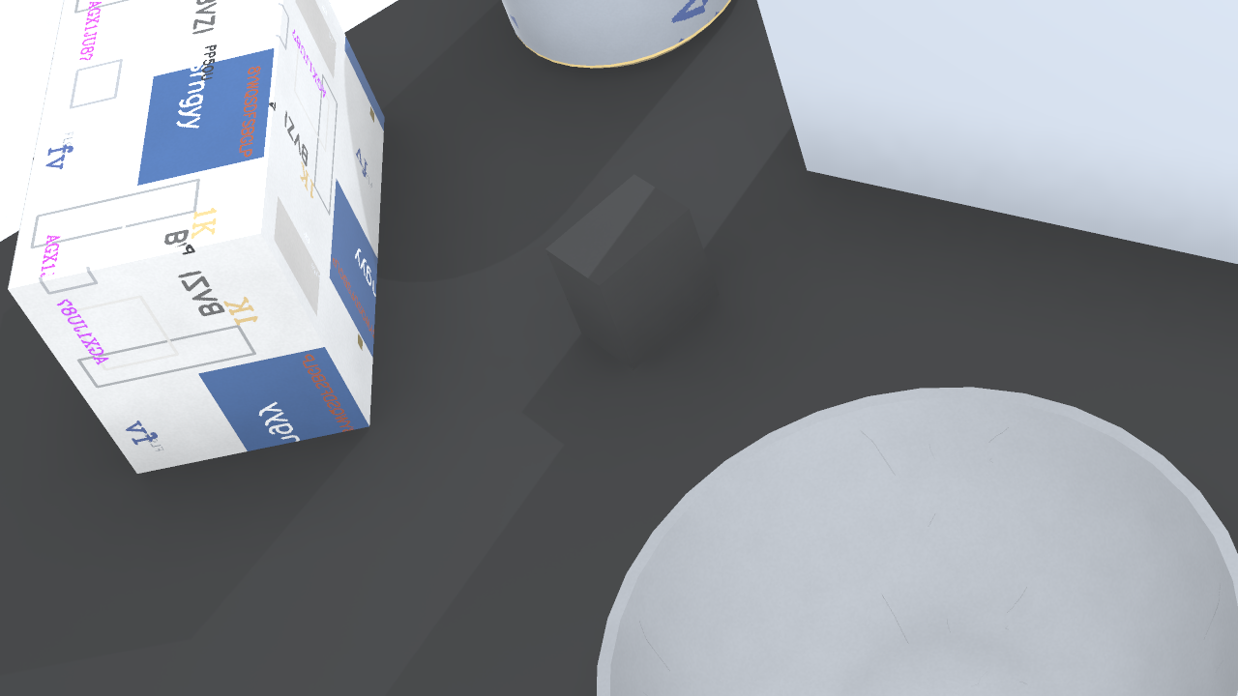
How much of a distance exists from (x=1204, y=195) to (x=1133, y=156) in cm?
2.0

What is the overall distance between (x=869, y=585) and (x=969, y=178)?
12.6 cm

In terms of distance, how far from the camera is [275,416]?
0.606 metres

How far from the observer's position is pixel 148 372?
0.592m

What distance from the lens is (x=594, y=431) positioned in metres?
0.590

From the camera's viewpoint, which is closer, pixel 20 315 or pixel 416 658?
pixel 416 658

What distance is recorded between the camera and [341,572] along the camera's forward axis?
58.2 centimetres

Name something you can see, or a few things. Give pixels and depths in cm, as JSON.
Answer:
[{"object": "box", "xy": [206, 223], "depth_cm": 56.1}]

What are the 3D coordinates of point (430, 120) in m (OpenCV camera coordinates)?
(-0.056, -0.068, 0.685)

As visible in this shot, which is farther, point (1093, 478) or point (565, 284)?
point (565, 284)

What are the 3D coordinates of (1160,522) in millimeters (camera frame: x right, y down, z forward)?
(115, 37, 489)

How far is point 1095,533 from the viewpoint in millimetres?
505

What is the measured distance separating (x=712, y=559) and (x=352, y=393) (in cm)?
12.9

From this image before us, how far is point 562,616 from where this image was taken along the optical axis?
555 millimetres

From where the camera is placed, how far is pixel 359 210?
25.33 inches

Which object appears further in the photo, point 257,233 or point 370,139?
point 370,139

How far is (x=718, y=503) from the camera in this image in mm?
516

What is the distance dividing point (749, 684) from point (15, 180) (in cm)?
139.2
